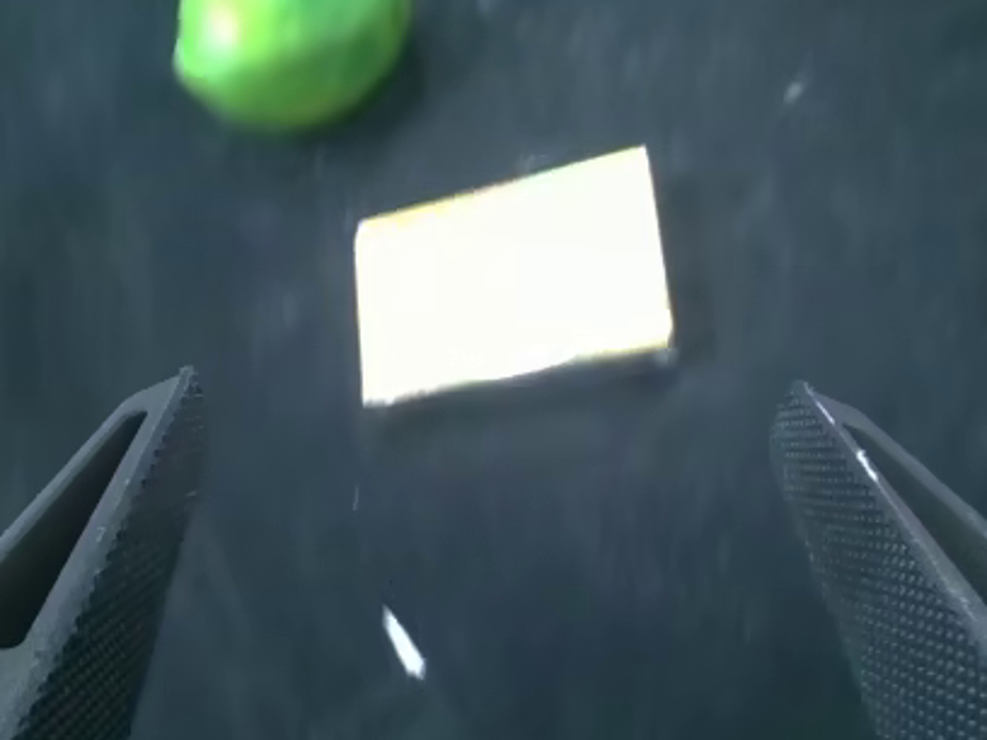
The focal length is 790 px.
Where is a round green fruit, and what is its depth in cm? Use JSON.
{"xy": [281, 61], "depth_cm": 26.1}
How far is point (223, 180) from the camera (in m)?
0.317
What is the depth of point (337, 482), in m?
0.267
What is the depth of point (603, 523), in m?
0.232
